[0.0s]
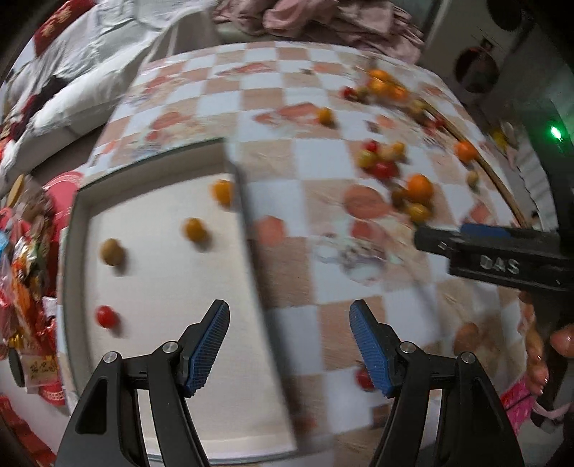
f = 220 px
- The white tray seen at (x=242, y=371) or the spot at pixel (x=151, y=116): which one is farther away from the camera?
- The spot at pixel (x=151, y=116) is deeper.
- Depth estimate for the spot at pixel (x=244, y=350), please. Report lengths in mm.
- I'd say 168 mm.
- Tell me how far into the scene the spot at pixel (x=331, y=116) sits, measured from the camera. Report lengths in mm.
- Maybe 254 mm.
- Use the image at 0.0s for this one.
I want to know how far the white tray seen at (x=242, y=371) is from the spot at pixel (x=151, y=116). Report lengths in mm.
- Somewhere around 377 mm.
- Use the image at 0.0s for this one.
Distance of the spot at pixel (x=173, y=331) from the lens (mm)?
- About 166 mm.
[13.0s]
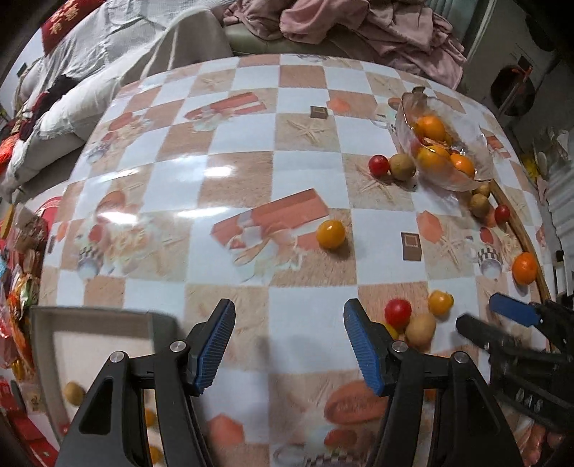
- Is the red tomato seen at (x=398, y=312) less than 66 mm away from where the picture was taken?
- No
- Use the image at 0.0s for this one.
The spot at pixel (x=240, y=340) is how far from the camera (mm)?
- Depth: 170 mm.
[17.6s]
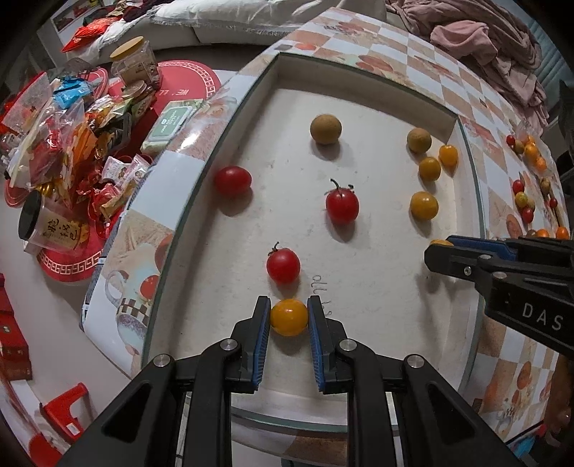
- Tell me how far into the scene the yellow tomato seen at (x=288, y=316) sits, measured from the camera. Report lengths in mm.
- That's 114 mm.
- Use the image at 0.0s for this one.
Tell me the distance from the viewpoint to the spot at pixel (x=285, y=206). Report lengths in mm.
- Estimated at 218 mm.
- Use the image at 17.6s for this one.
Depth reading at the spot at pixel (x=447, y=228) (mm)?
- Somewhere near 159 mm.
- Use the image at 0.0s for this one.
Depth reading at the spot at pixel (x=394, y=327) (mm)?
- Roughly 185 mm.
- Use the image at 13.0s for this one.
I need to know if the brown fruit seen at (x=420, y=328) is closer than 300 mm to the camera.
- Yes
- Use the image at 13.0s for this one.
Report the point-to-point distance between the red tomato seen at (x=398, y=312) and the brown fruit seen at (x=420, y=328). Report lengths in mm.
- It comes to 22 mm.
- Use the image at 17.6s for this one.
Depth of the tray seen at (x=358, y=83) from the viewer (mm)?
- The tray seen at (x=358, y=83) sits about 179 mm away.
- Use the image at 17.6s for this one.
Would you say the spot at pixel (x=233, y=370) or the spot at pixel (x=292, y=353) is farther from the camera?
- Looks like the spot at pixel (x=292, y=353).
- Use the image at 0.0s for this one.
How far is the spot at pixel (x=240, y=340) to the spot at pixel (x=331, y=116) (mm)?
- Roughly 281 mm.
